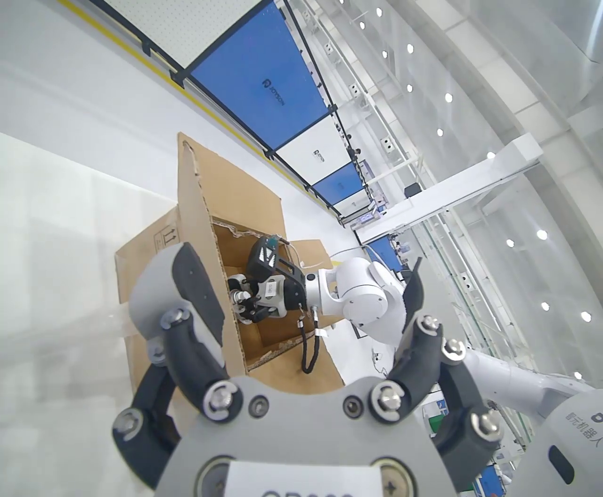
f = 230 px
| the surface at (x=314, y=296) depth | 38 cm. |
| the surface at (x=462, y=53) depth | 399 cm. |
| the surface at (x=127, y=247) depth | 34 cm. |
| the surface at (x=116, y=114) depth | 118 cm. |
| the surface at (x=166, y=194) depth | 128 cm. |
